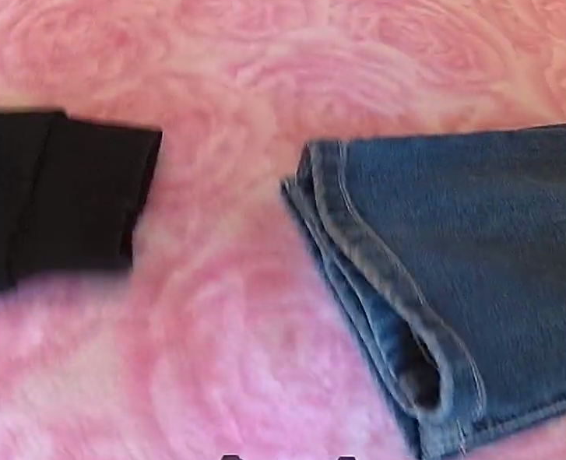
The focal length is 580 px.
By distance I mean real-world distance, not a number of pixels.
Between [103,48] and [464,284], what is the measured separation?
0.873 feet

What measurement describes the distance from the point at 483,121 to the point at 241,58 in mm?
151

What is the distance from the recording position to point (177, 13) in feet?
1.26

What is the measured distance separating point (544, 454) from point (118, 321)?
186 mm

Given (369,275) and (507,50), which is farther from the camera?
(507,50)

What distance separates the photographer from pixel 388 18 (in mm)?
401

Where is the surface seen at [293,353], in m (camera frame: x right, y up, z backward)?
(0.004, -0.050, -0.233)

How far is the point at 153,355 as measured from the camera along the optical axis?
0.746 ft

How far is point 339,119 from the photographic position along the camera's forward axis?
0.33m

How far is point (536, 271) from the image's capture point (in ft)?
0.84

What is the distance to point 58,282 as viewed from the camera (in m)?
0.24

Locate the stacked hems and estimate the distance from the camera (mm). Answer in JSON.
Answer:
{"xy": [412, 345], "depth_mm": 217}

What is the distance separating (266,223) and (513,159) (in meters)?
0.14

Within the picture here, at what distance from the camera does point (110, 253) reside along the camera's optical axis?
0.780ft

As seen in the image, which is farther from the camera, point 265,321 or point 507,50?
point 507,50

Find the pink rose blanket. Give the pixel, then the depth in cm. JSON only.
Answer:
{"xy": [187, 50], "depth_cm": 35.7}

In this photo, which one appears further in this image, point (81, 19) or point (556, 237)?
point (81, 19)

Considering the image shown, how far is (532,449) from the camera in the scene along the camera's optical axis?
21.2cm

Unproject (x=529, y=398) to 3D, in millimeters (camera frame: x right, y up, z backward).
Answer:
(101, -66, -216)
